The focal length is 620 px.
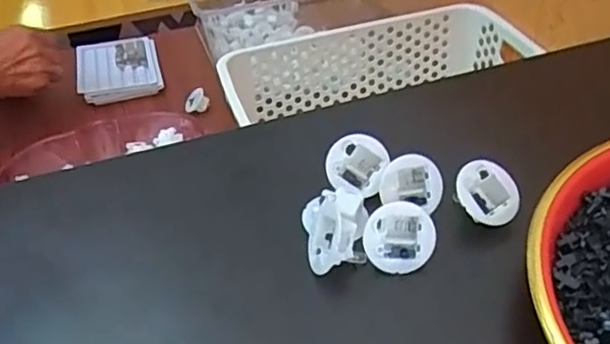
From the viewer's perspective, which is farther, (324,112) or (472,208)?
(324,112)

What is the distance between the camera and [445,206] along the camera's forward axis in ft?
1.04

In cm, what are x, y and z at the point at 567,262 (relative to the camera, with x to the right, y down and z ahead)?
(11.0, 3.8, 26.0)

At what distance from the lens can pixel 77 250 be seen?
1.320ft

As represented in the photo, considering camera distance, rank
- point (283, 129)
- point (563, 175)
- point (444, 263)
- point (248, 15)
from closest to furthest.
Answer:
point (563, 175) < point (444, 263) < point (283, 129) < point (248, 15)

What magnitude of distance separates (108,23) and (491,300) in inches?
38.92

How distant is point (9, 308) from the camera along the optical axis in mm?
422

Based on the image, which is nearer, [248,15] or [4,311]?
[4,311]

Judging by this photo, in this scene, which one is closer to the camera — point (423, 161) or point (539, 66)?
point (423, 161)

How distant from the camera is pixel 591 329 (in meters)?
0.24

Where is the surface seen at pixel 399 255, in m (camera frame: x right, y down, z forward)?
(0.044, 0.039, 0.288)

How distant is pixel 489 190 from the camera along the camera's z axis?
12.01 inches

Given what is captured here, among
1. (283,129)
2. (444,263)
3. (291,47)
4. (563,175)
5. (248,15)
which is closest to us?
(563,175)

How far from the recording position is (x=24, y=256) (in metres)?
0.39

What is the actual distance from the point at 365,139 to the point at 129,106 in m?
0.57

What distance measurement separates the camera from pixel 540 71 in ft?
1.38

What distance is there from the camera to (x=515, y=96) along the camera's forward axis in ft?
1.36

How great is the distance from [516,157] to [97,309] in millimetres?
308

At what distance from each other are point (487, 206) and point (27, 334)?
33.1 cm

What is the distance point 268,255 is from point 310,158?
0.291ft

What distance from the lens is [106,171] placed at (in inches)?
14.43

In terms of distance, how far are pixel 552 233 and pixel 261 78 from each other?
1.523 ft

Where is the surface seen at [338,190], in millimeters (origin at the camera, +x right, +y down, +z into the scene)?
(16, 9, 306)
